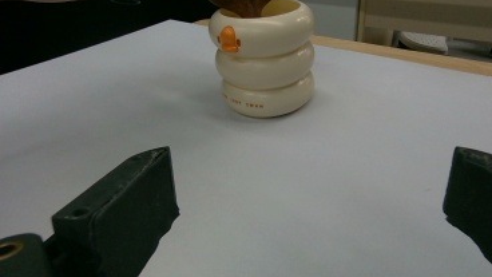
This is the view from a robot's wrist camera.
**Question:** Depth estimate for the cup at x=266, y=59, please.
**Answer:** I'd estimate 0.265 m.

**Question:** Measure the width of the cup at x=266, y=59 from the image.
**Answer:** Something like 0.096 m.

